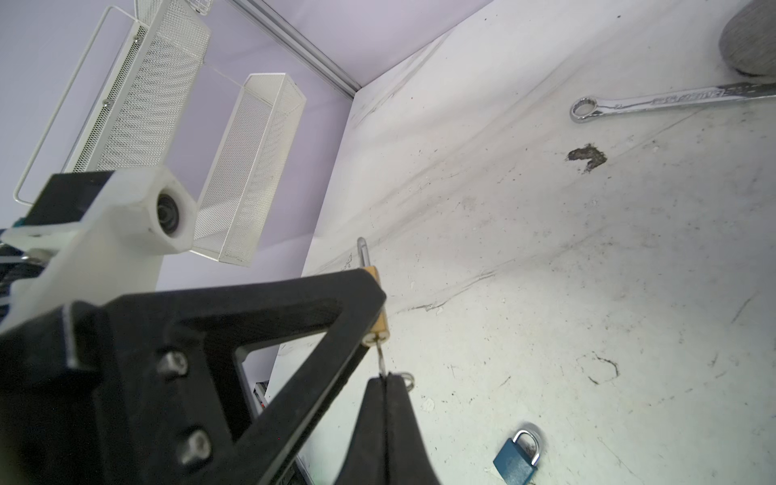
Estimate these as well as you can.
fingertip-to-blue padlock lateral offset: 0.105 m to the right
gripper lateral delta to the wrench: 0.199 m to the right
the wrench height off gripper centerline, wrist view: 0.071 m up
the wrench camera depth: 0.259 m
